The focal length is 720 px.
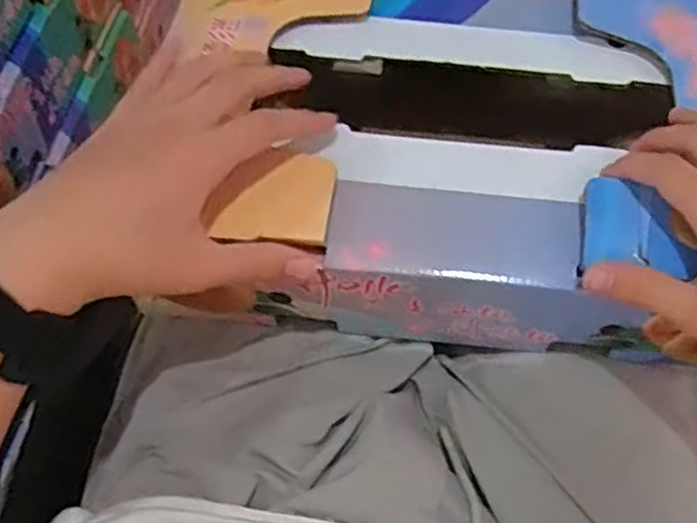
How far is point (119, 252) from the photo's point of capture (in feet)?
1.22

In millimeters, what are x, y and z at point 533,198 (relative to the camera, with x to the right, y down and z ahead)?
(111, -38, 427)

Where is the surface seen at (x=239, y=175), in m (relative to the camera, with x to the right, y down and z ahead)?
(-0.062, -0.049, 0.427)

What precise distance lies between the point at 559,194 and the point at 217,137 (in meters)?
0.20

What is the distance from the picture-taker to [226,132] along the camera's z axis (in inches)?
15.64

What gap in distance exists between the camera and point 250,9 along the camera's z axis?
518 millimetres

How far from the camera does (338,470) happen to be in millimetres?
407

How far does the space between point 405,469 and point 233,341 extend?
147 mm

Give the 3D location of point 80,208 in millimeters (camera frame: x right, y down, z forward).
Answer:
(-131, -25, 369)

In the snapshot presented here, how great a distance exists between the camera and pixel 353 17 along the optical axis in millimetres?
516

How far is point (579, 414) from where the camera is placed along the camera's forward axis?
43.8 cm

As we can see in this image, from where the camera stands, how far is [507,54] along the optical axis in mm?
488

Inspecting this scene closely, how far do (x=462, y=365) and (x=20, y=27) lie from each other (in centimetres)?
60.4

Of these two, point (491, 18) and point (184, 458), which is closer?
point (184, 458)

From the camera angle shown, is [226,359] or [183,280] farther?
[226,359]

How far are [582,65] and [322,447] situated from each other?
0.30 meters

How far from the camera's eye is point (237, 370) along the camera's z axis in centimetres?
47.2

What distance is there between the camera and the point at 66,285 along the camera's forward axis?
14.19 inches

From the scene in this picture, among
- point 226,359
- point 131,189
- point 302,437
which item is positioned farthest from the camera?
point 226,359

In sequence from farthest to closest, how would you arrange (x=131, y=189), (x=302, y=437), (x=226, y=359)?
(x=226, y=359), (x=302, y=437), (x=131, y=189)

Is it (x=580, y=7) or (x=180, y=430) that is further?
(x=580, y=7)

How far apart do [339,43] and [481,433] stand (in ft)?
0.91

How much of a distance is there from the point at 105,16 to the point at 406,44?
1.933ft
